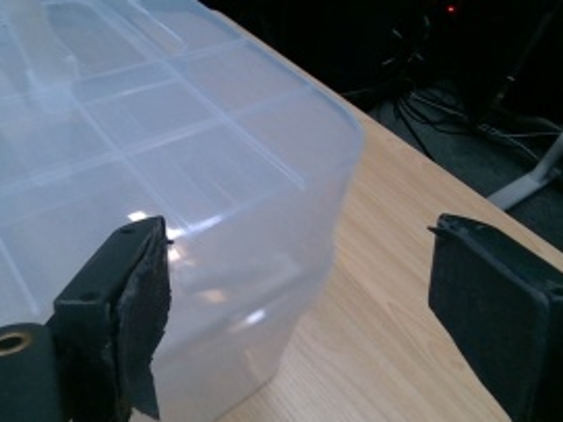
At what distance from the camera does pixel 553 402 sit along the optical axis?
7.1cm

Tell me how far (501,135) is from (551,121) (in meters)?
0.274

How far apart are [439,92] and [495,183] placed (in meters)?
0.588

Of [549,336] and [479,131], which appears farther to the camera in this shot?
[479,131]

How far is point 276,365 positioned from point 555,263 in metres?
0.281

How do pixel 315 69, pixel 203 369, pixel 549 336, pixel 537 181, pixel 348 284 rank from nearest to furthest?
pixel 549 336
pixel 203 369
pixel 348 284
pixel 537 181
pixel 315 69

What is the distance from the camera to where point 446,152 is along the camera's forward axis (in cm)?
170.0

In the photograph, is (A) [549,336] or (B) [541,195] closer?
(A) [549,336]

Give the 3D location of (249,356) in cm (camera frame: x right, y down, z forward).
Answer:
(-1.6, 7.4, 22.6)

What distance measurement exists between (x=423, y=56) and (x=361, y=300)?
1.808m

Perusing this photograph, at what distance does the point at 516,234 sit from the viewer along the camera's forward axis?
0.423 metres

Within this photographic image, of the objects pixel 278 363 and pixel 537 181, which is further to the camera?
pixel 537 181

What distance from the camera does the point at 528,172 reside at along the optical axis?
1.629 meters

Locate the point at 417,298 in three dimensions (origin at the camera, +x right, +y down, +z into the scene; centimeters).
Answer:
(10.4, 6.8, 35.1)

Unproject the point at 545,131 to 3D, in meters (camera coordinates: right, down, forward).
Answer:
(1.064, -0.322, 1.856)

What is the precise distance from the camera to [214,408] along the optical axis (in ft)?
0.804

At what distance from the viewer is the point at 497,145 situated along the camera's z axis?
1788 mm

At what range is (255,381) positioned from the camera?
263 millimetres

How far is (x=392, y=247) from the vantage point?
38.5 cm

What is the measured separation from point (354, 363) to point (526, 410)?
0.242 m

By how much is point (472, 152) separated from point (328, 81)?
2.006 ft

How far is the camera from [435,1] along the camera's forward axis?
5.690 feet

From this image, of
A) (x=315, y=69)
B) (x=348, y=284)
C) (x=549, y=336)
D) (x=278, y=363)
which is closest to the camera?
(x=549, y=336)
